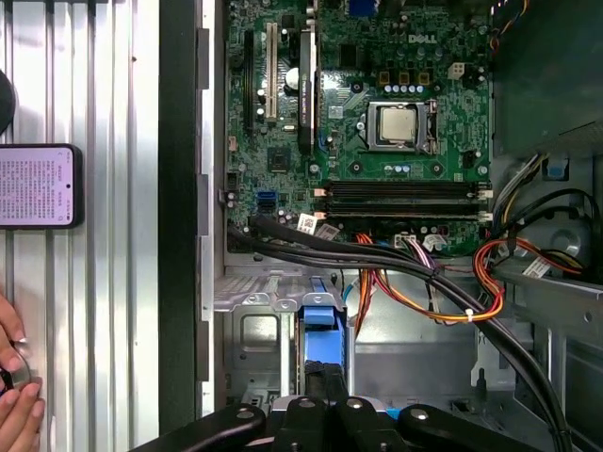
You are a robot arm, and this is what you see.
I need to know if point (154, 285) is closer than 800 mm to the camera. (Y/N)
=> Y
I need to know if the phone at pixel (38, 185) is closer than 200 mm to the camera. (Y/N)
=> N
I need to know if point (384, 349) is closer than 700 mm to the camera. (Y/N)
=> Y
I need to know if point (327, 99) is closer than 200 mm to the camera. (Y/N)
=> N
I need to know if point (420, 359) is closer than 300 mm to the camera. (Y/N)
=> N
